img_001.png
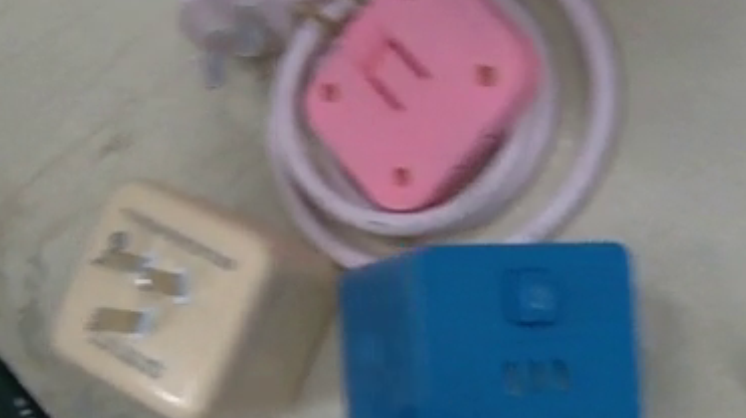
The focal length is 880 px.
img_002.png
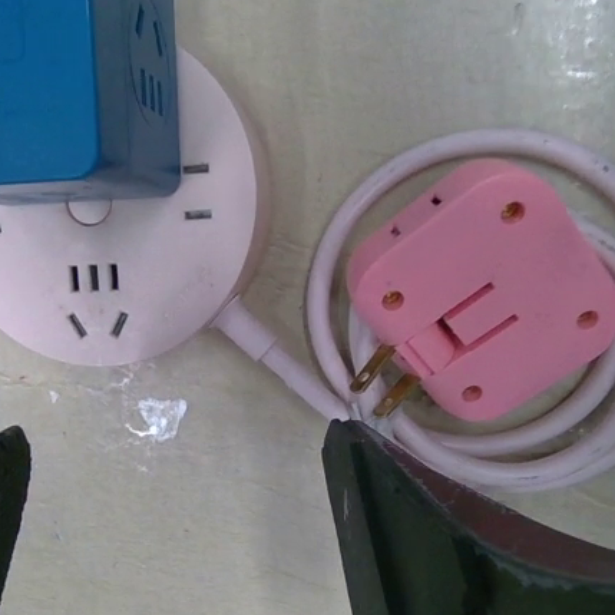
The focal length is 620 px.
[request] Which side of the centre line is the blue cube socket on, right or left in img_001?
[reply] Right
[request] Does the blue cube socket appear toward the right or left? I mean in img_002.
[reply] Left
